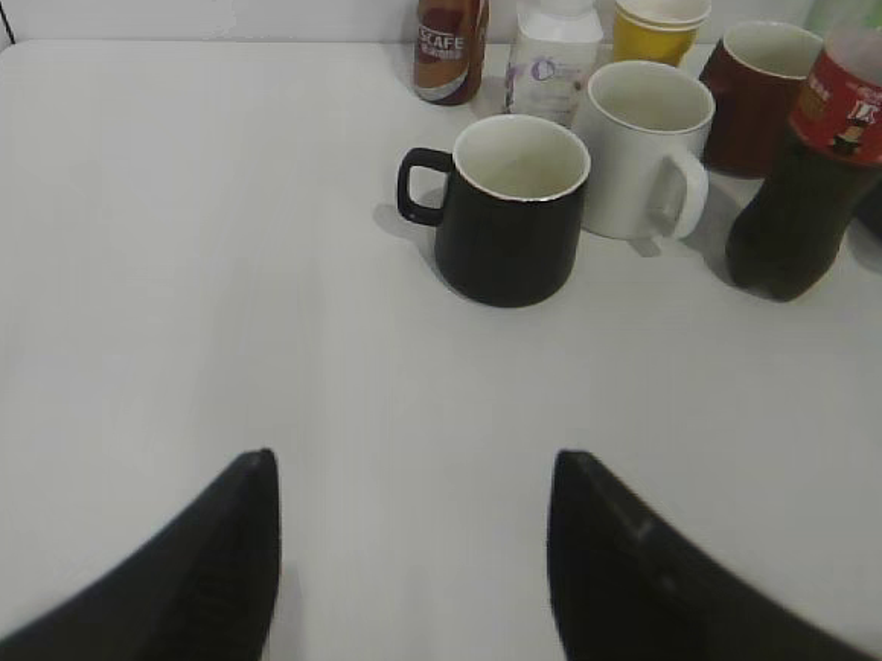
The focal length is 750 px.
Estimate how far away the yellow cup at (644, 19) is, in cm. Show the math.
Real span ≈ 6.2 cm
Endpoints: (614, 17), (700, 24)
Span in pixels = √((700 − 614)² + (24 − 17)²) = 86 px
Distance = focal length × real span / span in pixels = 750 × 6.2 / 86 = 54.1 cm
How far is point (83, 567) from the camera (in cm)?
34.2
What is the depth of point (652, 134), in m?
0.454
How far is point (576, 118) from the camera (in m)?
0.495
